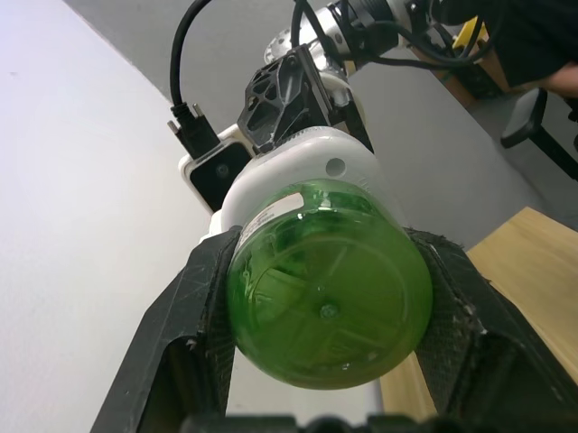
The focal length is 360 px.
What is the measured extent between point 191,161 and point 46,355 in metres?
0.153

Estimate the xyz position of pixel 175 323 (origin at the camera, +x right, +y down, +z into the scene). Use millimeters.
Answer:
(-20, 19, 62)

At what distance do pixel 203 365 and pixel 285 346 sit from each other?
18 millimetres

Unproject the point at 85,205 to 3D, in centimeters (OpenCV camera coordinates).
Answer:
(-20.5, -0.9, 35.7)

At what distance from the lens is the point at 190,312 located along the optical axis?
6.3 cm

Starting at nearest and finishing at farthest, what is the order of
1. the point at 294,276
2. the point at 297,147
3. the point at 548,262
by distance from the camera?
the point at 294,276 < the point at 297,147 < the point at 548,262

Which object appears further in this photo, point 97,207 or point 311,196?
point 97,207

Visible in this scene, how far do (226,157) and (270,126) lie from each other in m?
0.081

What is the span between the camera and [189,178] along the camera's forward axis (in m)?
0.206

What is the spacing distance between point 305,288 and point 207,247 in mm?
26

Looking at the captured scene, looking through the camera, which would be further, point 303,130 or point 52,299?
point 52,299

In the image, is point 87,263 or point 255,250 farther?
point 87,263

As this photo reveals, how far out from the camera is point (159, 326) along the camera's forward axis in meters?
0.062

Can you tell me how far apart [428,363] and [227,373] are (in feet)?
0.141

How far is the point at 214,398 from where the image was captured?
65mm

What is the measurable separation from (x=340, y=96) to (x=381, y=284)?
14.2 cm

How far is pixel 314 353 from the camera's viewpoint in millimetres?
74

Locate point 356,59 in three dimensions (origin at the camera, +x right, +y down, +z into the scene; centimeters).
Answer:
(5.1, -11.7, 26.9)

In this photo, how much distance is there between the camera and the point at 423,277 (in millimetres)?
71

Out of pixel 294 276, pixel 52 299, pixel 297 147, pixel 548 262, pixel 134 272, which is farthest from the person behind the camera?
pixel 548 262

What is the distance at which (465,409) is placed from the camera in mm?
66

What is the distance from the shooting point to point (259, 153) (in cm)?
12.5

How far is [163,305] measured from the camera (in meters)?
0.066
